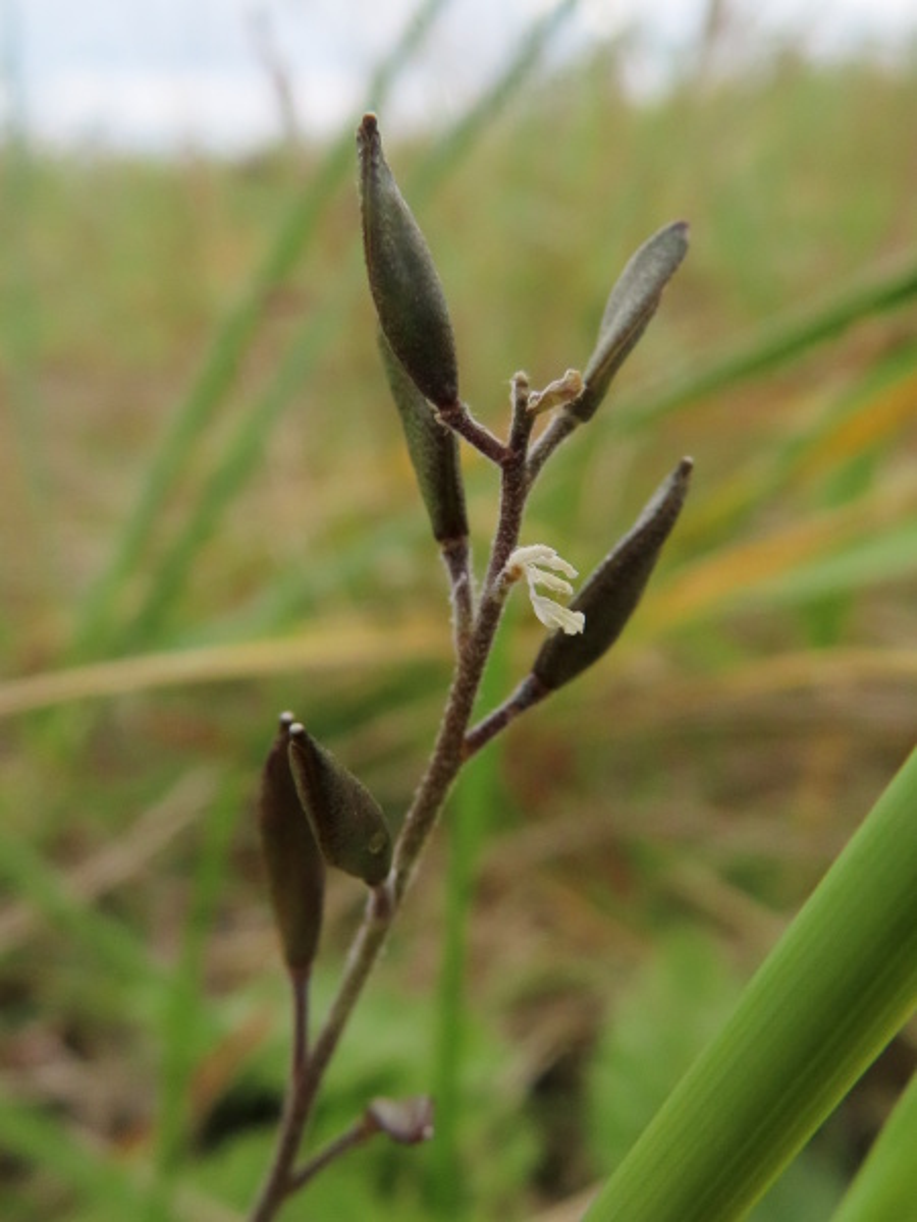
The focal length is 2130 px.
Quick one: depth of the dark green seed pod at (404, 278) (mm)? Roughly is fine. Leave out the unit. Answer: 57
Say the depth of the plant stem at (300, 1019). [mm] Roughly is fine. Leave out the unit. Answer: 71
